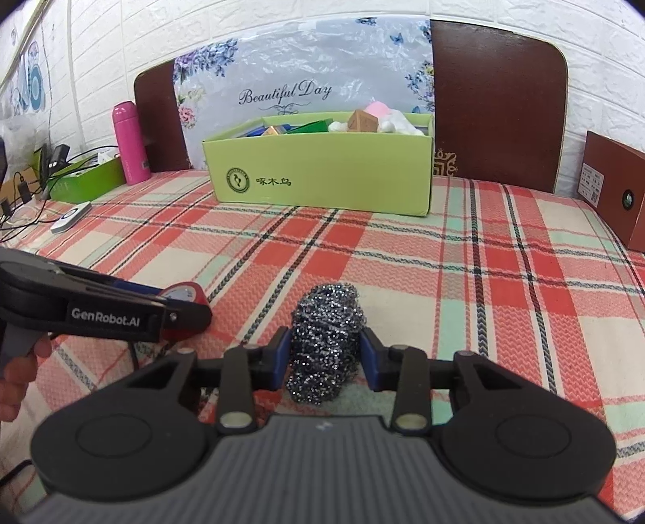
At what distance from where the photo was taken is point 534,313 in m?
0.185

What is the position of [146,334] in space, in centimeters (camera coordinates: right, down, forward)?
(-7.9, 3.3, 11.5)

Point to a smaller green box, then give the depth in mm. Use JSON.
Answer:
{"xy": [89, 177], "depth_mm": 493}

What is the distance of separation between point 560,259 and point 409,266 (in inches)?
6.42

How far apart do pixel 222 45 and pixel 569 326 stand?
62.1cm

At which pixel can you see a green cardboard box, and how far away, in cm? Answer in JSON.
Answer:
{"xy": [323, 181], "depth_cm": 32.1}

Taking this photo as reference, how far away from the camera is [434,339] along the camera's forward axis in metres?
0.182

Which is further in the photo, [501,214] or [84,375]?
[501,214]

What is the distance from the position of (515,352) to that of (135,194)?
2.008 feet

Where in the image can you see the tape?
(186, 292)

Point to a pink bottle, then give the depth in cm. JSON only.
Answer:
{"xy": [131, 141], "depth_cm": 53.0}

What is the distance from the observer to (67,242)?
1.146ft

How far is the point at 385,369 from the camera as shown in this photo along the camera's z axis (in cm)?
9.2

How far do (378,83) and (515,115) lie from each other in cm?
20.8

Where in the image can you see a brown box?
[617, 194]

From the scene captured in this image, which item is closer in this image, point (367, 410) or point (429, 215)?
point (367, 410)

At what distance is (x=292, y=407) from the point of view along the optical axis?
14.1 cm

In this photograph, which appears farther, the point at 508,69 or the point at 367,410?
the point at 508,69

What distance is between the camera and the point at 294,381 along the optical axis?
0.422 feet

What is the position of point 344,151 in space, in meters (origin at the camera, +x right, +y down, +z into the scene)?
(0.022, -0.111, 0.291)

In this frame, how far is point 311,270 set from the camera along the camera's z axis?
250 mm

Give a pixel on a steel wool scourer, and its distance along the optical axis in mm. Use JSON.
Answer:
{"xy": [327, 319], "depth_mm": 138}

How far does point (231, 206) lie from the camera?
37.2 cm
